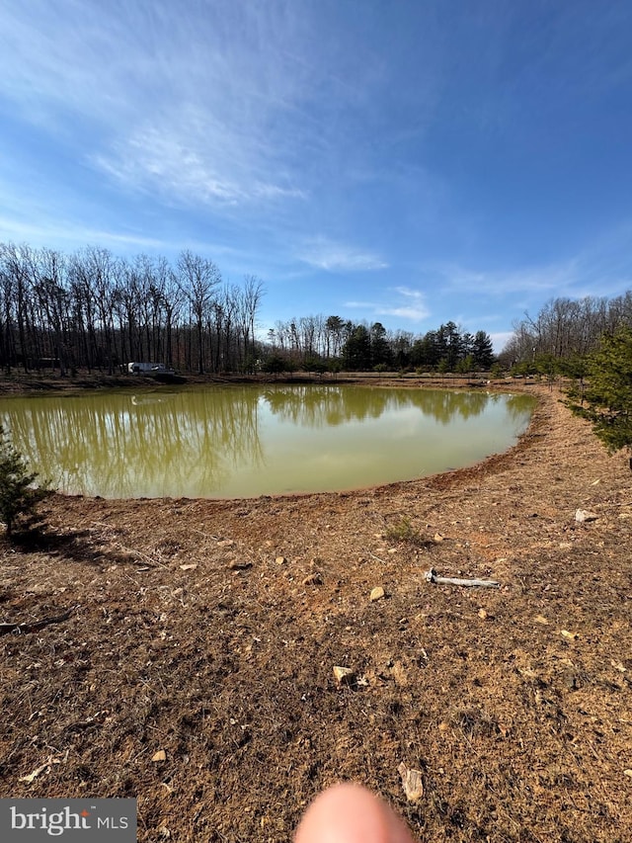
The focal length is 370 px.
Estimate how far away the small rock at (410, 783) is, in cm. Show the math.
Opposite edges: (403, 763), (412, 802)
Actual span ≈ 20.3 cm
Span in pixels = sqrt((412 - 403)^2 + (802 - 763)^2) = 40 px
Depth = focal length * actual span / span in pixels = 370 * 20.3 / 40 = 187.8 cm
